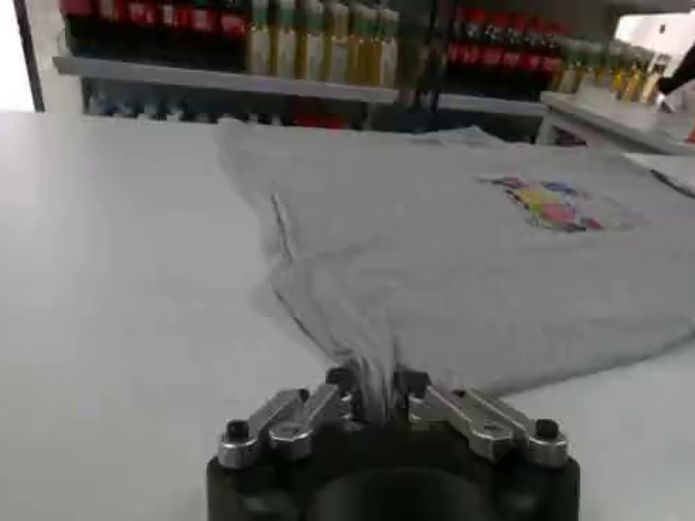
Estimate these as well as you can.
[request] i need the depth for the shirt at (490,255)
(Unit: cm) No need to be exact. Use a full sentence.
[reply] The distance between the lens and the shirt at (490,255) is 36 cm.
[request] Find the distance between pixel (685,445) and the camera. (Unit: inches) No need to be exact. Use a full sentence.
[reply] In this image, the depth of pixel (685,445) is roughly 9 in.
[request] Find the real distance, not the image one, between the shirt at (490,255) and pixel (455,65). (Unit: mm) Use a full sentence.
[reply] The direct distance between the shirt at (490,255) and pixel (455,65) works out to 1236 mm.
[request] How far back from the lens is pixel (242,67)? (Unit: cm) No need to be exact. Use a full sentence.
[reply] From where the picture was taken, pixel (242,67) is about 128 cm away.
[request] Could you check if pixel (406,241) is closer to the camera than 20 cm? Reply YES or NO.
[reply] NO
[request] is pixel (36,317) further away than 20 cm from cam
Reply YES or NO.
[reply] YES
